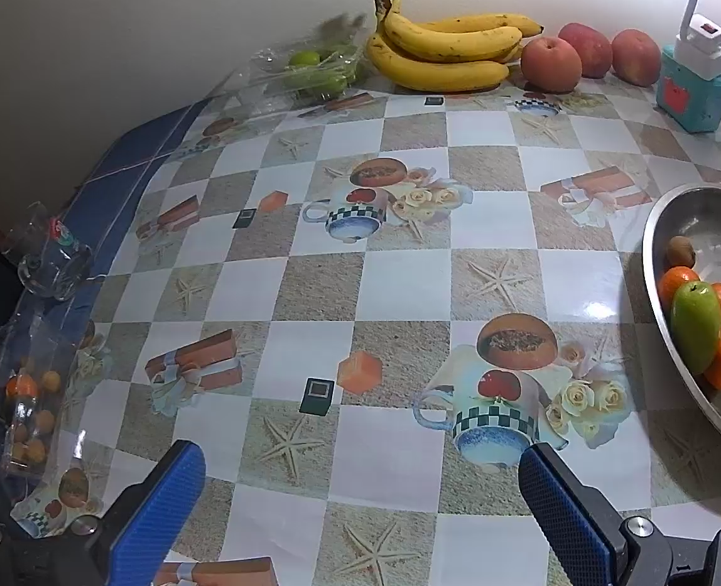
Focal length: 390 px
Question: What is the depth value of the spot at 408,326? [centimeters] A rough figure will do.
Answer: Around 25 cm.

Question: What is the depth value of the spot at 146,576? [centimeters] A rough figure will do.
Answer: Around 6 cm.

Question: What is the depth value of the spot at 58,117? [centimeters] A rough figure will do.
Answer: Around 60 cm.

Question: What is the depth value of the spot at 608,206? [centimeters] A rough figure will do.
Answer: Around 26 cm.

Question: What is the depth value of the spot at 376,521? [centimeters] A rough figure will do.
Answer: Around 19 cm.

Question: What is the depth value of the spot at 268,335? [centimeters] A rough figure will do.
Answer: Around 28 cm.

